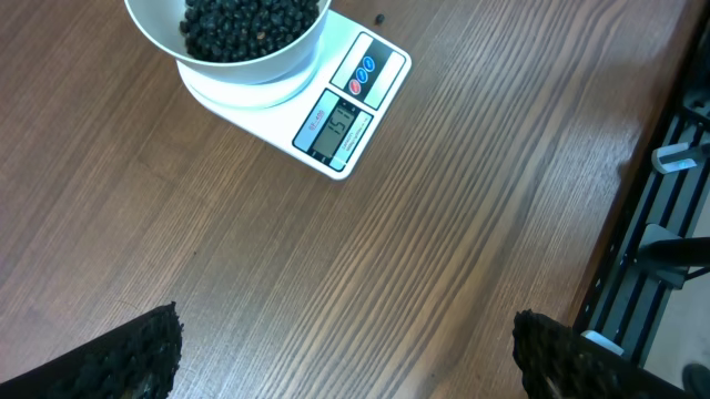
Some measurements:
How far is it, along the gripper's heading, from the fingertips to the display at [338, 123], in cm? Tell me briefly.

About 27.6 centimetres.

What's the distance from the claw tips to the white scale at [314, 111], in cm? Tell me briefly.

About 28.1 centimetres.

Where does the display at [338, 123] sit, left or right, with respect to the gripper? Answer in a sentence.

For the display at [338, 123], it's left.

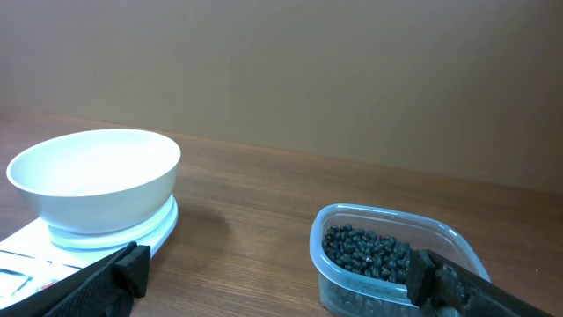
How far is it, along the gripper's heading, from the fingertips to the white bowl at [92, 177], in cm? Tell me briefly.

About 26.0 centimetres.

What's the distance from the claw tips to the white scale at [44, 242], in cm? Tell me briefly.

About 32.9 centimetres.

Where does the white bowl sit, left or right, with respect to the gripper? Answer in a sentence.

For the white bowl, it's left.

